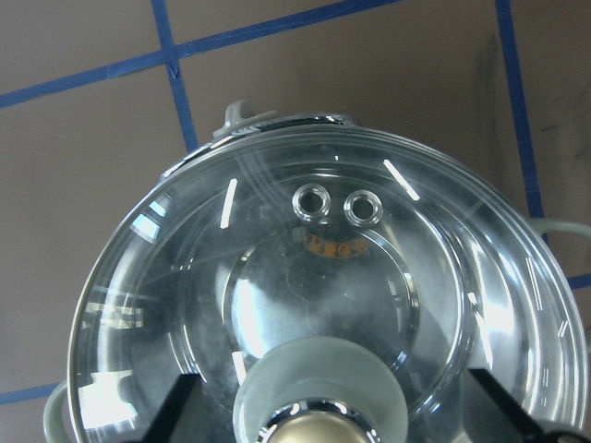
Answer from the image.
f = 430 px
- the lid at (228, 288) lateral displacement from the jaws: Left by 5.4cm
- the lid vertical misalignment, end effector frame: Up by 0.9cm
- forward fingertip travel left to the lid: 10.1cm
